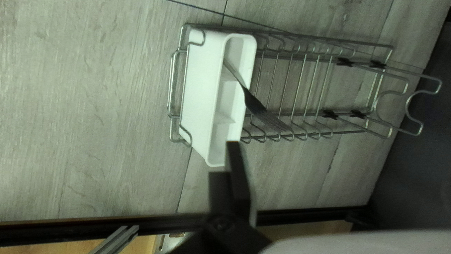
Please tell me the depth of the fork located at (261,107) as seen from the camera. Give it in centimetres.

40.4 centimetres

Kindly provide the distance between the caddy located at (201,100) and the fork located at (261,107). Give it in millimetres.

73 millimetres

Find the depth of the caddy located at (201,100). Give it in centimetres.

42.9 centimetres

